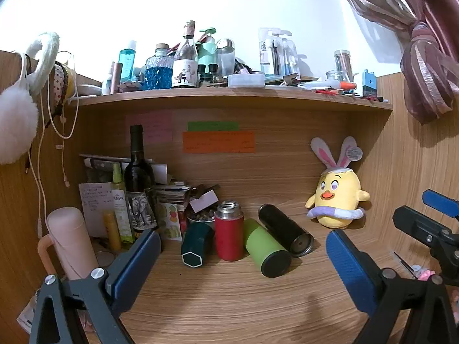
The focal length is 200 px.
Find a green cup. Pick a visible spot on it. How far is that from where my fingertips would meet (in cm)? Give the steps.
Where the fingertips would meet: at (243, 226), depth ≈ 13.1 cm
Green cup: at (268, 253), depth ≈ 35.1 cm
Forward = object depth - fingertip depth = 35.1 - 13.1 = 22.0 cm
Right of the fingertips ≈ 4.6 cm
Down from the fingertips ≈ 11.3 cm
Distance = √(forward² + right² + down²) = √(22.0² + 4.6² + 11.3²) = 25.2 cm
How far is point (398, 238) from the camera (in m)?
0.38
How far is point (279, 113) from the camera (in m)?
0.58
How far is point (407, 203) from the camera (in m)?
0.36
